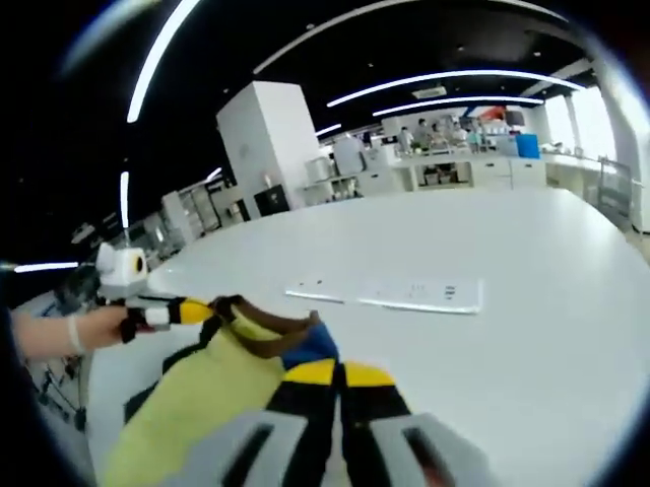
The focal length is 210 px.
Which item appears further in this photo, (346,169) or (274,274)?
(346,169)

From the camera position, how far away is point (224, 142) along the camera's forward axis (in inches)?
104.01

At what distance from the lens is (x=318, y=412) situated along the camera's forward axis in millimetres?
63

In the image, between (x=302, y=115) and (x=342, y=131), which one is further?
(x=342, y=131)

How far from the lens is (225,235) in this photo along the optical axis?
3.514 ft

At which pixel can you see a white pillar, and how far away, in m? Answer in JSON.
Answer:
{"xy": [266, 147], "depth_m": 2.348}

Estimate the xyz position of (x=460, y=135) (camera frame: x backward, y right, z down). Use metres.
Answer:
(-3.727, 2.937, -2.952)

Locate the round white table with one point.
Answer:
(528, 264)

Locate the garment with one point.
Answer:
(203, 396)

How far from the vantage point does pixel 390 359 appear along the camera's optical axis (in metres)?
0.182

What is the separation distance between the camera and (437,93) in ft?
12.679

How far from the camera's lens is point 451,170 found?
362.0 centimetres

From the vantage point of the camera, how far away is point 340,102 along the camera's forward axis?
411.6cm

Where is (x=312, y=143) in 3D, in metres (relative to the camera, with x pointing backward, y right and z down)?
(-2.828, -0.337, -1.757)

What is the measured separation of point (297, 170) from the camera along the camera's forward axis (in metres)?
2.639

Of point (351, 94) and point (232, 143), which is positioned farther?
point (351, 94)

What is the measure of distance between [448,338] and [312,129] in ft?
11.204

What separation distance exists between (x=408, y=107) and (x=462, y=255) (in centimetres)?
626.7

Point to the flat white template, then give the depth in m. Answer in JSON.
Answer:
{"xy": [406, 294], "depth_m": 0.257}

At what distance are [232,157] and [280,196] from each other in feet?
3.926

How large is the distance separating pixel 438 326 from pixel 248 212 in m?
3.340
